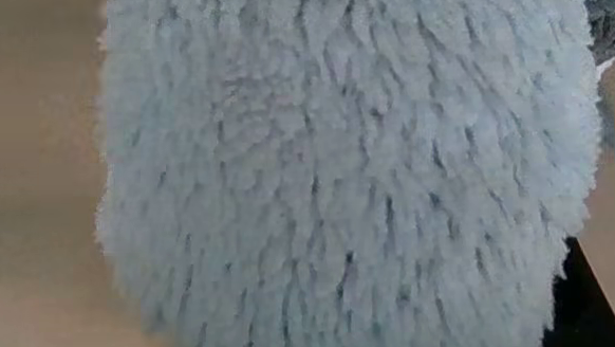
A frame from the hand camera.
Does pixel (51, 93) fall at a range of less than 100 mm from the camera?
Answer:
No.
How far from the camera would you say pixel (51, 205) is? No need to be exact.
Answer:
169 mm.
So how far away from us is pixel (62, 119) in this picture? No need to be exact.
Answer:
158 mm.
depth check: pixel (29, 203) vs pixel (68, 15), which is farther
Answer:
Pixel (29, 203).
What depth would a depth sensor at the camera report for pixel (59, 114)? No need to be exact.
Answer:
157 mm.
